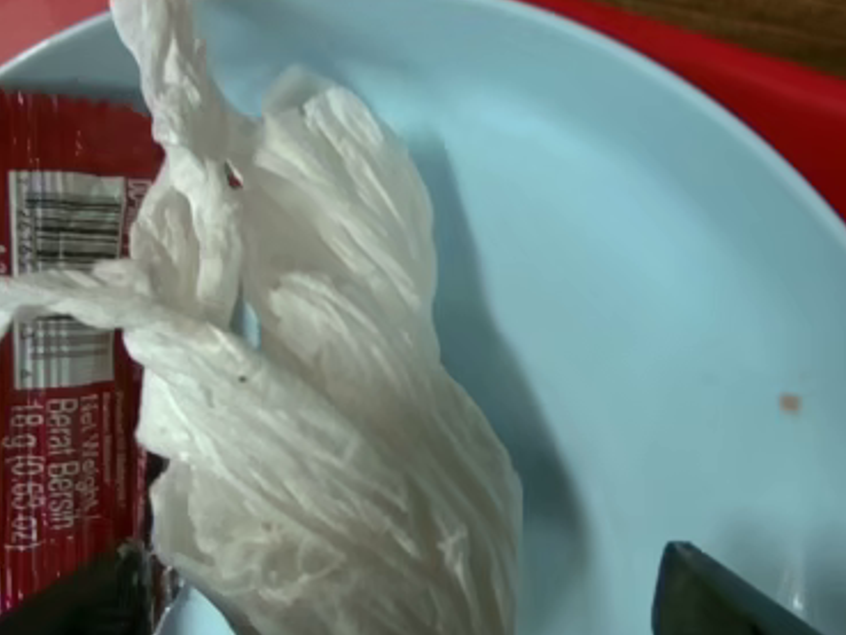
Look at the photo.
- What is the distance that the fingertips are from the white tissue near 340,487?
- 15 millimetres
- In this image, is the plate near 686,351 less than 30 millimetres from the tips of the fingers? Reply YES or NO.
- NO
